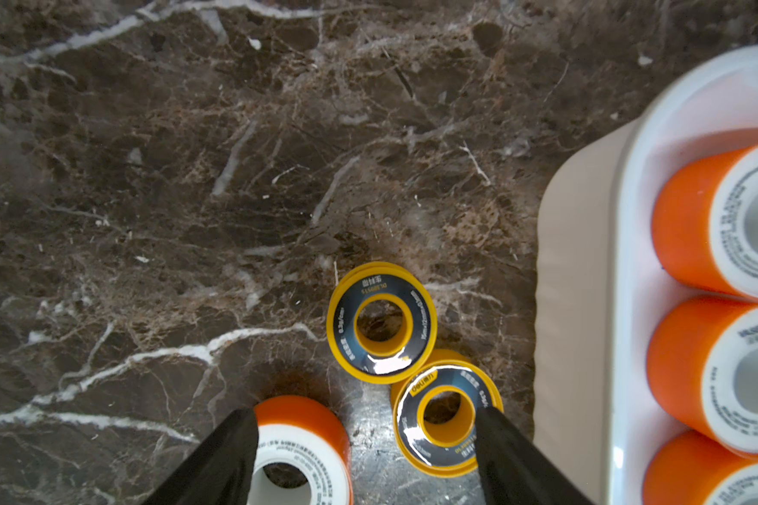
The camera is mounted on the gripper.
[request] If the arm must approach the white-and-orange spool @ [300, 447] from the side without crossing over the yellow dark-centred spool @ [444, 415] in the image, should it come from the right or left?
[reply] Left
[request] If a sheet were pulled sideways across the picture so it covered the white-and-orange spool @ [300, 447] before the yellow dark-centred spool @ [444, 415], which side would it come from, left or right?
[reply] Left
